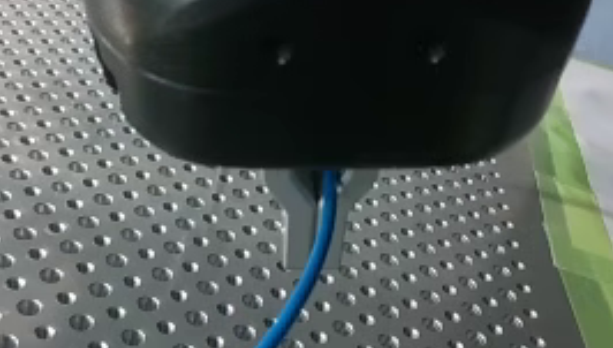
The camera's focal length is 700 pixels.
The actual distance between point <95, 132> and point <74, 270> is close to 0.114 metres.
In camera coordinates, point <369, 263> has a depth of 0.338 metres.
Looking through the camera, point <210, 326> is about 0.270 metres away.
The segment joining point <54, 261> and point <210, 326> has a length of 0.069 metres.
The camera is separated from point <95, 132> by 0.369 metres.
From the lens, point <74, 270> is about 0.274 metres away.
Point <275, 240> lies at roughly 0.331 metres from the camera.
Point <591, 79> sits 0.712 metres from the camera.
